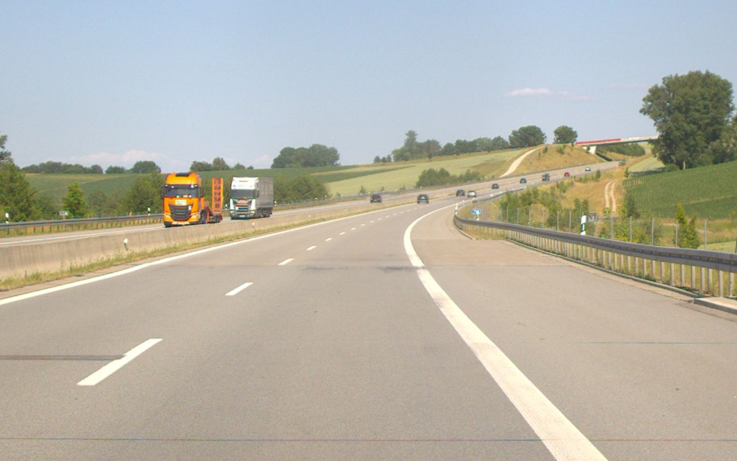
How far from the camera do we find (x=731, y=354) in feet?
67.0

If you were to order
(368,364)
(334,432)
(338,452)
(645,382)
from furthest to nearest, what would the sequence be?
1. (368,364)
2. (645,382)
3. (334,432)
4. (338,452)

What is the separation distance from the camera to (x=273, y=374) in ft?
58.0

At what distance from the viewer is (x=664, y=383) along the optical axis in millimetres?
17105

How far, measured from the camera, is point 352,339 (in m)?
22.6

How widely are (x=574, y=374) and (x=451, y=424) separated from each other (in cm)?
431

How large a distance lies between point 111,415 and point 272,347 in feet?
23.3

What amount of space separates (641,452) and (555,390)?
4027 millimetres

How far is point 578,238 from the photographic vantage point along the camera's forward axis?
6244 centimetres

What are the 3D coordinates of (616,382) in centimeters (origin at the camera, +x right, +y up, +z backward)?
(218, -132, -1709)

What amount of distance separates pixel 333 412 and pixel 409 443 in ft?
6.59

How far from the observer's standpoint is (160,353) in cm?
2015

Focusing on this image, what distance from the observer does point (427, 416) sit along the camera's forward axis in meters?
14.3

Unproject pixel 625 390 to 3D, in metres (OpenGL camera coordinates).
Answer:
(2.16, -1.34, -16.36)

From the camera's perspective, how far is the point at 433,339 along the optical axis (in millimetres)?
22588

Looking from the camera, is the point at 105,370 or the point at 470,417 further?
the point at 105,370

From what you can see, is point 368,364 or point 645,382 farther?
point 368,364

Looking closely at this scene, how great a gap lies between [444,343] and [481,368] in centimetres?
360

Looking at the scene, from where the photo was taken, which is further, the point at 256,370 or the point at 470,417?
the point at 256,370

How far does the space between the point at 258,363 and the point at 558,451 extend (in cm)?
702

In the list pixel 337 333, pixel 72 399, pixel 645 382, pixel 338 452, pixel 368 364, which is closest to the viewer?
pixel 338 452

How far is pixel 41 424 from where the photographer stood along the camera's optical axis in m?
13.7

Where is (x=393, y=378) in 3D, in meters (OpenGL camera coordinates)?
(0.23, -1.33, -17.49)
